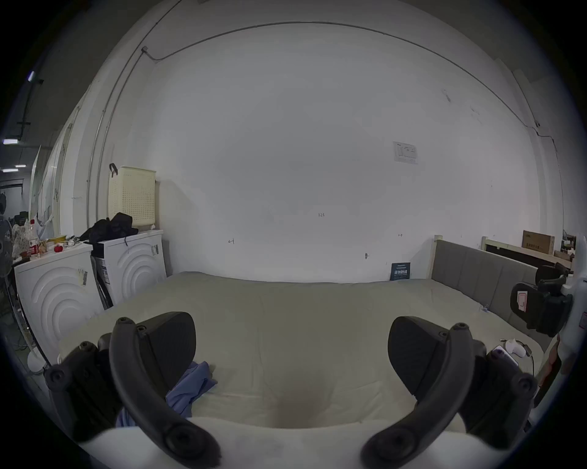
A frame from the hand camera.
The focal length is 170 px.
Given 0.48 meters, is the spot at pixel (x=319, y=90) nearer the camera than that? -> no
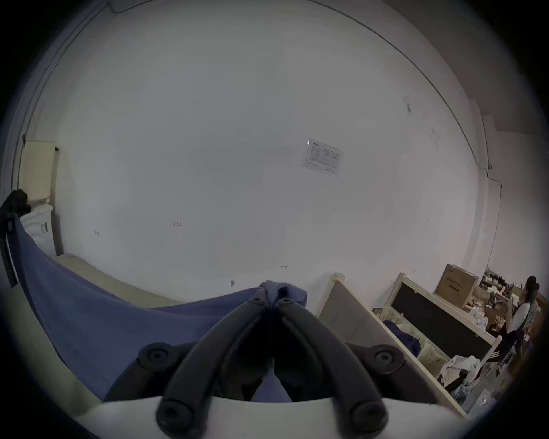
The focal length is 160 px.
Given 0.039 meters, is the spot at pixel (x=242, y=314) nearer the camera than that? -> no
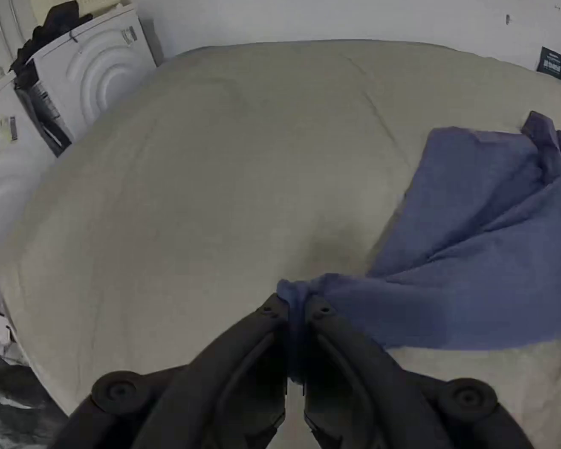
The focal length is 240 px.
Given 0.3 meters, is the spot at pixel (x=114, y=72) nearer the camera than that? -> no
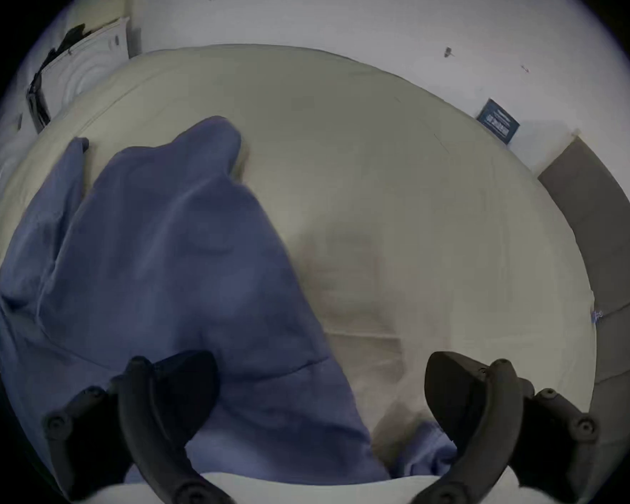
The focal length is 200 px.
Given 0.06 meters, is the spot at pixel (x=386, y=246) nearer the camera than that? -> no
